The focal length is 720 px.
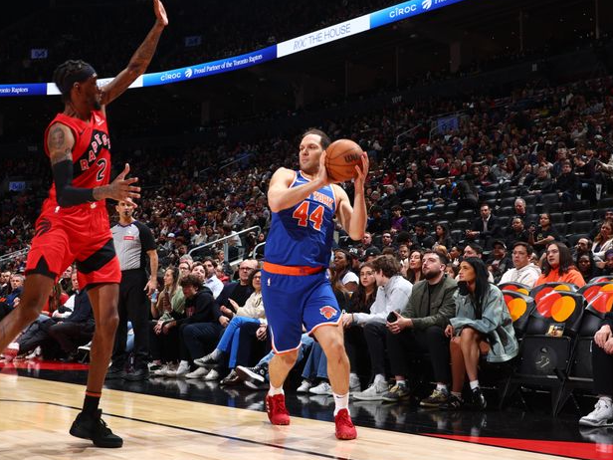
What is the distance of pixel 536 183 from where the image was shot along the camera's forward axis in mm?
12575

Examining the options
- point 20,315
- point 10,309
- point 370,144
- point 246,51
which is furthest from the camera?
point 246,51

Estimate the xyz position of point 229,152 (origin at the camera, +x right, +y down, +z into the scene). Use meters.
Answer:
(-2.84, -2.84, 26.45)

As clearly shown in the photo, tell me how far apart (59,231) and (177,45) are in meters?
28.3

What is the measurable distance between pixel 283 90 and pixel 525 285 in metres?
22.4

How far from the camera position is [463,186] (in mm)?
13209

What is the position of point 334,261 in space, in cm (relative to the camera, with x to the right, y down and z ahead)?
(29, 32, 740)

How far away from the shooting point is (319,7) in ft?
87.4

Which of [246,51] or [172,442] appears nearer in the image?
[172,442]

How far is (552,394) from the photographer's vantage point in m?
5.65

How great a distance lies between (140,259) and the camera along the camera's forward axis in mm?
7351

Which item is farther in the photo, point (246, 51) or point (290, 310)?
point (246, 51)

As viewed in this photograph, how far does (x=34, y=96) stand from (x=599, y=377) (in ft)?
92.5

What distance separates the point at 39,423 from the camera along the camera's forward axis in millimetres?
4107

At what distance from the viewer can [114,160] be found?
2981cm

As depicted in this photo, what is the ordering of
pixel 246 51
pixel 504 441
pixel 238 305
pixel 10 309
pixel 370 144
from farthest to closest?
1. pixel 246 51
2. pixel 370 144
3. pixel 10 309
4. pixel 238 305
5. pixel 504 441

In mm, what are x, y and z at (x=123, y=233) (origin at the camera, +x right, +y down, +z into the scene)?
(-1856, 35, 7263)

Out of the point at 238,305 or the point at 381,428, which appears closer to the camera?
the point at 381,428

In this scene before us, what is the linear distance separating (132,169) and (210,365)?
2218 centimetres

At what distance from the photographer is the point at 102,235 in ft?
11.8

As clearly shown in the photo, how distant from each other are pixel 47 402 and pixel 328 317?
2327 millimetres

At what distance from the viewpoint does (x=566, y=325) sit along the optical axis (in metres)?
5.83

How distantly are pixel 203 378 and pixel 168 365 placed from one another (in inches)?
33.0
